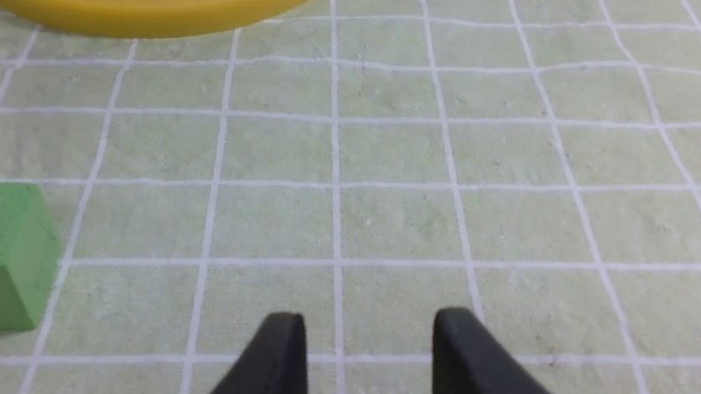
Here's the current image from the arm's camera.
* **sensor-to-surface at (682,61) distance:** 374 millimetres
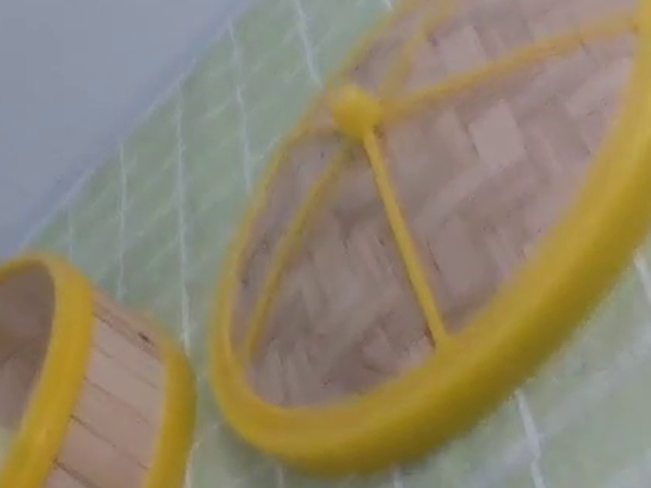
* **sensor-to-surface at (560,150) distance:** 422 millimetres
